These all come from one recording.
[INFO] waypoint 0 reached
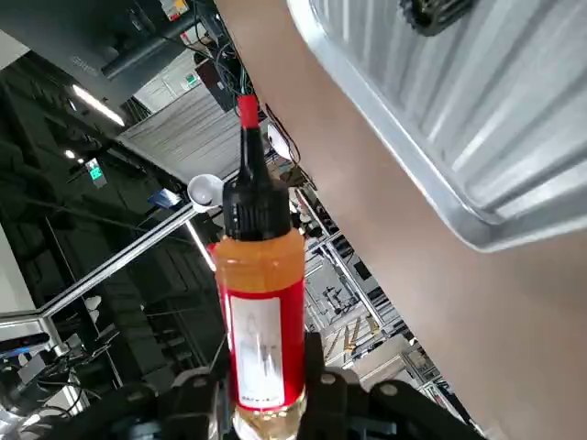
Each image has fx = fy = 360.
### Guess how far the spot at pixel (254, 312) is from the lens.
4.3 inches

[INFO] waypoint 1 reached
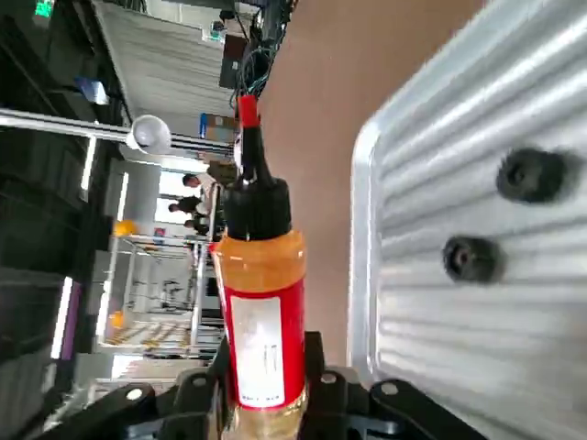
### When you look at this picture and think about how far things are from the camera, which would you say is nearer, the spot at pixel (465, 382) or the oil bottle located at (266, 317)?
The oil bottle located at (266, 317)

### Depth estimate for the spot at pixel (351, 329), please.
10.0 inches

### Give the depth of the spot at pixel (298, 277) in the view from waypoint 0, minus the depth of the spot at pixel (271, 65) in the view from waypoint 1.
-30.2 inches

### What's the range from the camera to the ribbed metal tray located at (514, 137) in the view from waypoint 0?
5.1 inches

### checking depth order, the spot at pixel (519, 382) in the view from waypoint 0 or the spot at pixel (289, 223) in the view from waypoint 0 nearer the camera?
The spot at pixel (289, 223) in the view from waypoint 0

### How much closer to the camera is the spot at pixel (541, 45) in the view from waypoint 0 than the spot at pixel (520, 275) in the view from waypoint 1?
1.7 inches

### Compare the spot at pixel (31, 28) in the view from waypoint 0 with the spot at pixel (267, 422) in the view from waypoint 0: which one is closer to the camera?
The spot at pixel (267, 422) in the view from waypoint 0

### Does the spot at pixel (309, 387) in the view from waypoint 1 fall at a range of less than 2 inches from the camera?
No

